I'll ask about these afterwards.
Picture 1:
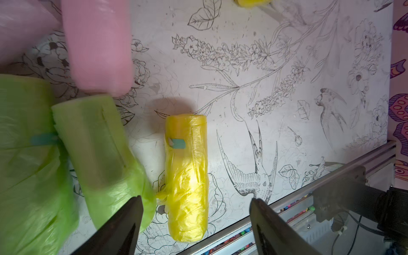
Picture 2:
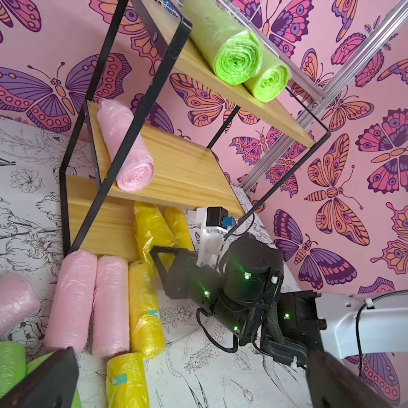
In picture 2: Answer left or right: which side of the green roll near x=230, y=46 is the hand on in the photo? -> left
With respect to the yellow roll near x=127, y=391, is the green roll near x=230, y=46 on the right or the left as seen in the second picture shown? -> right
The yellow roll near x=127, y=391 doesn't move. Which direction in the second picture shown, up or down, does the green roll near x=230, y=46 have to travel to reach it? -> down
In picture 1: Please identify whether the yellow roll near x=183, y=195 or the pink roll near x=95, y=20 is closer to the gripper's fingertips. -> the yellow roll
